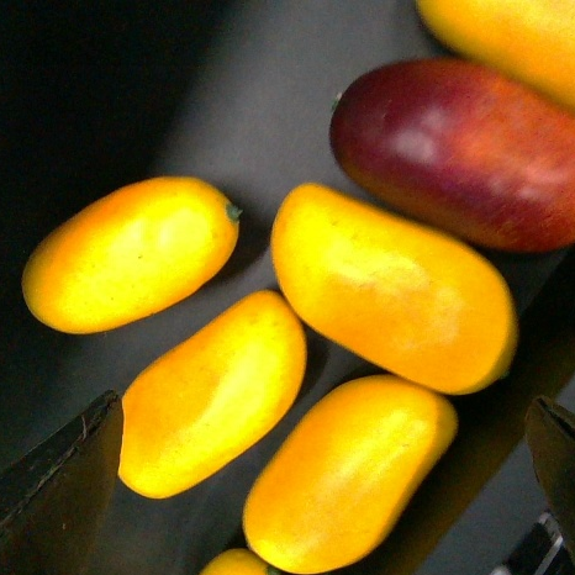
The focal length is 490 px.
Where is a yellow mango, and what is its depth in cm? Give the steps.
Location: (348, 474)
Edge pixels: (279, 568), (410, 384)
Size in the image = √((410 - 279)² + (568 - 384)²) = 226 px
True size ≈ 10.7 cm
Distance = focal length · true size / size in the image = 490 · 10.7 / 226 = 23.2 cm
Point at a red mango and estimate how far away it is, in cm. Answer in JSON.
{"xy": [481, 153], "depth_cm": 17.4}
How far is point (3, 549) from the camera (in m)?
0.063
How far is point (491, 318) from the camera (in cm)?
19.4
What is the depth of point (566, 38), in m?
0.171
